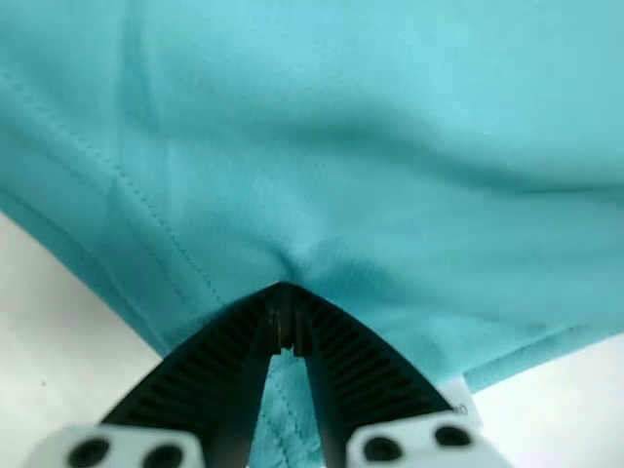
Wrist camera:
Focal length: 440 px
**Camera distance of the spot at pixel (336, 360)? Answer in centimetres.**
9.3 centimetres

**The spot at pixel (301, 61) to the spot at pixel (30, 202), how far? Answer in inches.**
2.8 inches

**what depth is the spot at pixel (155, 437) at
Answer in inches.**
2.8 inches

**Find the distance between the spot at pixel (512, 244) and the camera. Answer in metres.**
0.119 metres

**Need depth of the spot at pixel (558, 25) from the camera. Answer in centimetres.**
9.7 centimetres

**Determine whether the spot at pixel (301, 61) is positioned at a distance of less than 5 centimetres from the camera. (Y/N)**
N

